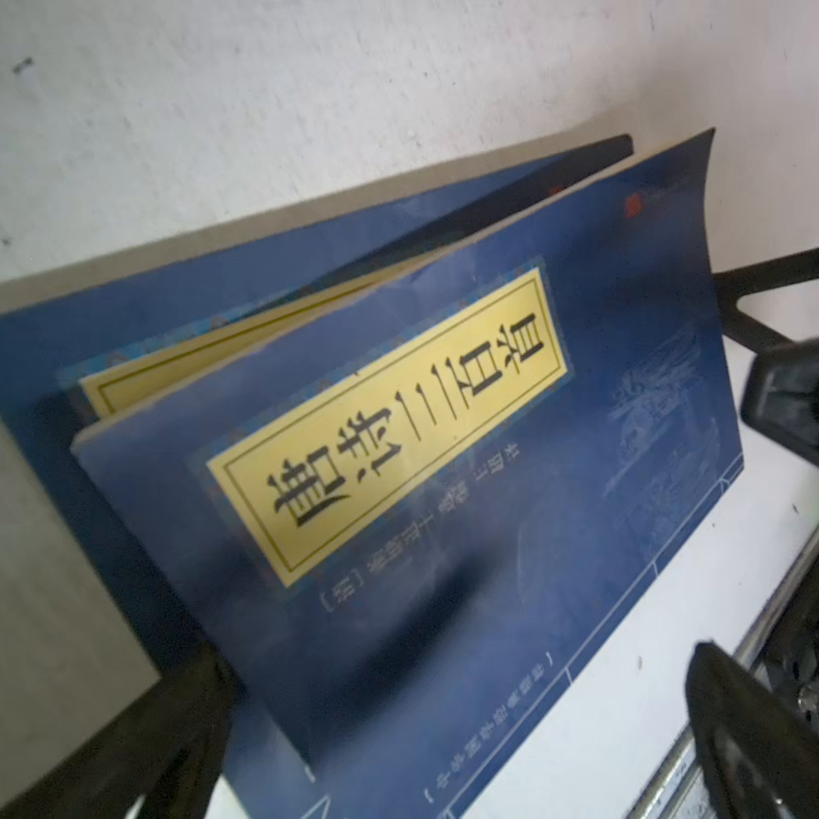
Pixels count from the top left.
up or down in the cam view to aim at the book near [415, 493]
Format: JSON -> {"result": "up"}
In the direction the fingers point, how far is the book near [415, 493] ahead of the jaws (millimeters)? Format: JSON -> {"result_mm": 21}
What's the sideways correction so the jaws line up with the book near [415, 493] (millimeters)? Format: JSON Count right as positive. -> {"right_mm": -10}
